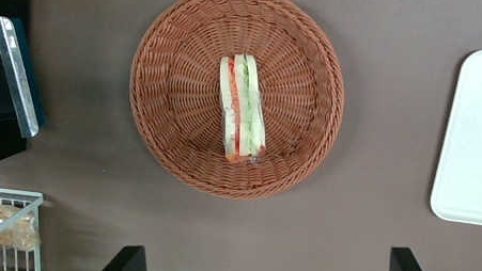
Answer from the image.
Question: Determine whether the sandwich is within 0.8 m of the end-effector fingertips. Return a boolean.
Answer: true

